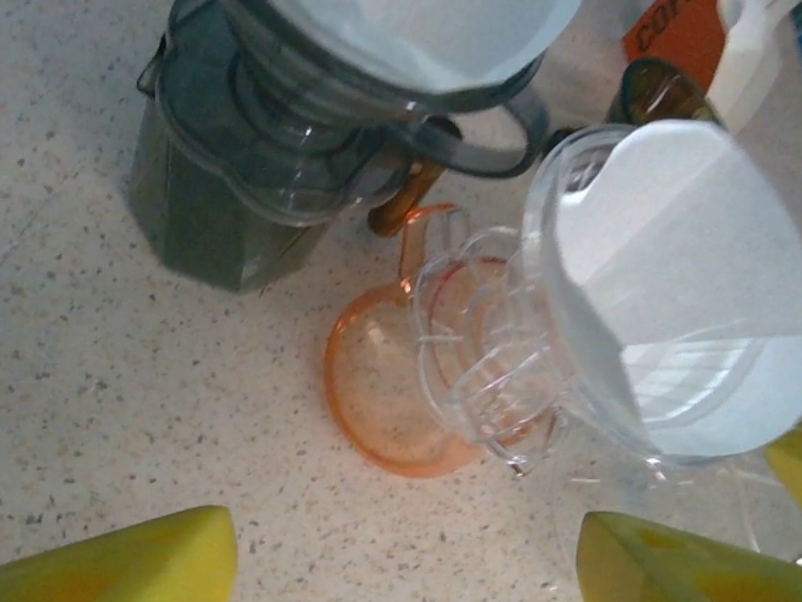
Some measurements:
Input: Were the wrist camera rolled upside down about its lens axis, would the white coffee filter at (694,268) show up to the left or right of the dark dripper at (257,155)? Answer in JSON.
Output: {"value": "left"}
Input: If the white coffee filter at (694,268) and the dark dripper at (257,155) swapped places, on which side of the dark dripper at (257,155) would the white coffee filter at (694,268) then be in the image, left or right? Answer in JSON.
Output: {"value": "left"}
